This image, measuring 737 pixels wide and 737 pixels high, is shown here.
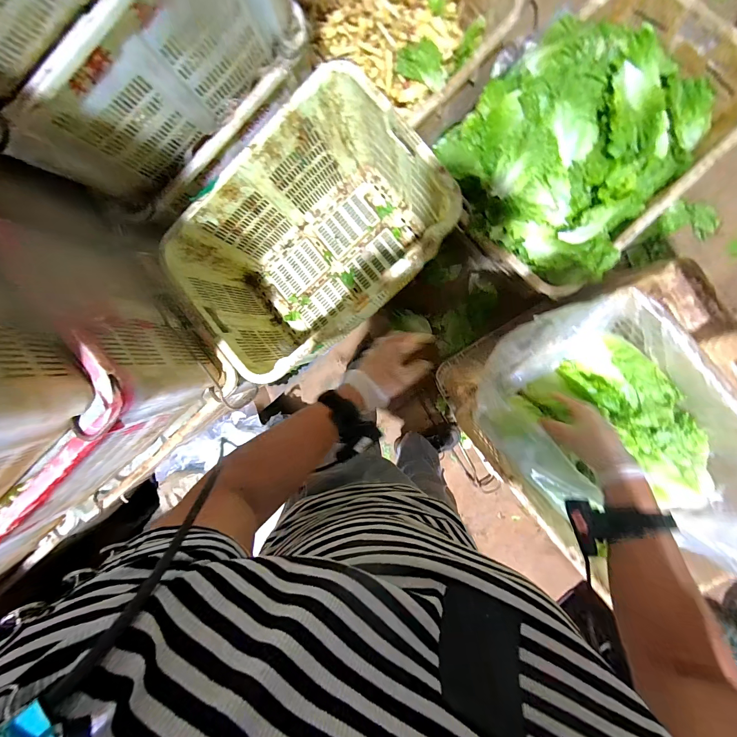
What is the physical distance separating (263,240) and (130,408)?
0.723m

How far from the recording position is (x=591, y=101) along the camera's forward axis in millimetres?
690

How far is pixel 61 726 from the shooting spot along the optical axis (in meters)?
0.098

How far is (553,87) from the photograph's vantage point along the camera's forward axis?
674 mm

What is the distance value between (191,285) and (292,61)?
595mm

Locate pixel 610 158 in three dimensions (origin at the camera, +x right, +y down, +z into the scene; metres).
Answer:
(0.509, -0.442, 0.685)

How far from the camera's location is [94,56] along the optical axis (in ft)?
1.802

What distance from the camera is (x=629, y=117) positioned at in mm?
639

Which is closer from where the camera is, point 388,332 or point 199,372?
point 199,372

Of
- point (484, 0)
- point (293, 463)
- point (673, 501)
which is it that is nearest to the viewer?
point (293, 463)

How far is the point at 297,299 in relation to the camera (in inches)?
45.23

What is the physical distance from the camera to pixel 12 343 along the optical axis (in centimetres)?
45.2

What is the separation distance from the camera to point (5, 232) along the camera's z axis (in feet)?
1.792

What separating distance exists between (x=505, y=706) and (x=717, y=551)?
1.556 feet

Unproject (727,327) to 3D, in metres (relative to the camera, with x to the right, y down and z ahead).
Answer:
(0.759, -0.086, 0.688)

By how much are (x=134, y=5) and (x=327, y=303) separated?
0.735 meters

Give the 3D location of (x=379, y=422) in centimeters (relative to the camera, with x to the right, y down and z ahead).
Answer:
(4.3, 20.7, 125.8)

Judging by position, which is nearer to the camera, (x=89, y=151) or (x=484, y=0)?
(x=89, y=151)

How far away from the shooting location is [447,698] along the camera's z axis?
6.66 inches

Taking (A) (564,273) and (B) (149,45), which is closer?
(B) (149,45)

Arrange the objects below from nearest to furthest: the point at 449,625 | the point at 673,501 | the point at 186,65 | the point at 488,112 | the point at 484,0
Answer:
1. the point at 449,625
2. the point at 673,501
3. the point at 186,65
4. the point at 488,112
5. the point at 484,0

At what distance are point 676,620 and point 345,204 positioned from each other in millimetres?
1171

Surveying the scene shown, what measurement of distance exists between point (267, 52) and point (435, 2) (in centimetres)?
53.9
